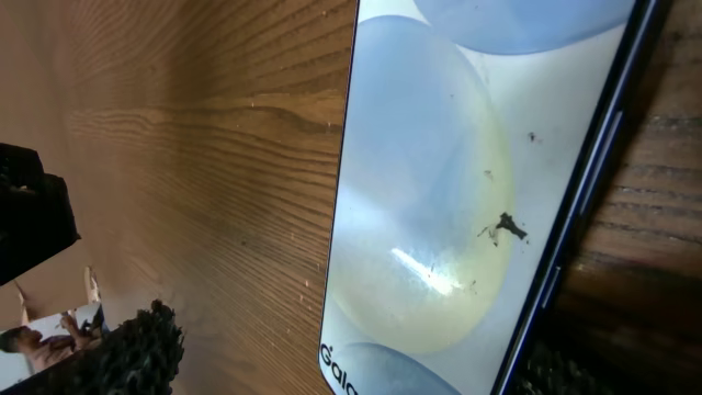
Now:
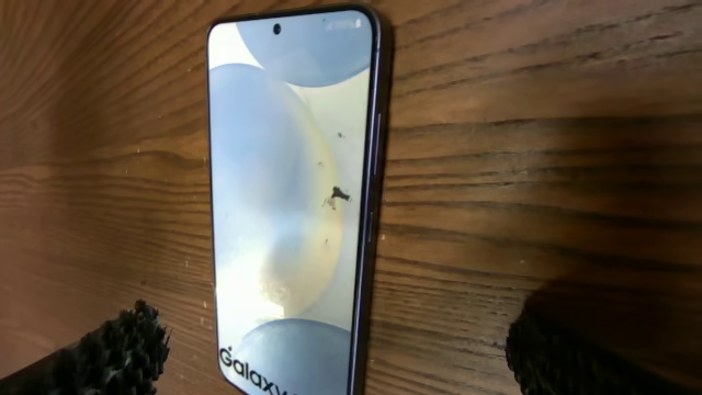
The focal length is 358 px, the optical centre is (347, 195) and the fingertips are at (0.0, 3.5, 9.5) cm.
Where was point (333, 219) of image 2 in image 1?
[492, 259]
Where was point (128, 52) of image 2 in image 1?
out of view
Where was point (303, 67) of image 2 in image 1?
[491, 24]
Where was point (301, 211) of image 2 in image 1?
[445, 231]
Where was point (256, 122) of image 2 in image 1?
[406, 95]
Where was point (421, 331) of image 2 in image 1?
out of view
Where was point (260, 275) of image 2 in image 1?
[376, 289]
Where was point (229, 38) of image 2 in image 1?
out of view
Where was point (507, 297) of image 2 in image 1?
out of view
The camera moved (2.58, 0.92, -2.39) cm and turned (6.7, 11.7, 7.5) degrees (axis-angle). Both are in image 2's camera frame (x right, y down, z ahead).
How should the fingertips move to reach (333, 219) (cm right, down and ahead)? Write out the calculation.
Match in image 1: (492, 259)
Lens distortion: small
With the camera's turn undone = (492, 259) rotated by (-6.7, -11.7, -7.5) degrees = (424, 284)
Shift in x = 424 - 333 = 91 px
Pixels from centre = 424 - 347 = 77 px
Depth = (focal length · move right - pixels from centre · move ahead) / shift = (358 · 2.58 - 77 · (-2.39)) / 91 = (923.64 - (-184.03)) / 91 = 1107.67 / 91 = 12.2 cm
Right of the camera = (x - centre x) · depth / focal length = (333 - 347) · 12.2 / 358 = -0.5 cm
Down from the camera = (y - centre y) · depth / focal length = (219 - 195) · 12.2 / 358 = 0.8 cm
Offset = (right, down, depth) - fingertips = (-0.5, 0.8, 12.2) - (0.0, 3.5, 9.5) = (-0.5, -2.7, 2.7) cm
Between the fingers? no
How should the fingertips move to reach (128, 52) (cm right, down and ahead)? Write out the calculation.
Match in image 1: out of view, so can't triangulate
Depth ≈ 17.7 cm
Right of the camera ≈ -11.0 cm
Down from the camera ≈ -7.2 cm
Offset = (right, down, depth) - fingertips = (-11.0, -7.2, 17.7) - (0.0, 3.5, 9.5) = (-11.0, -10.7, 8.2) cm
Between the fingers? no
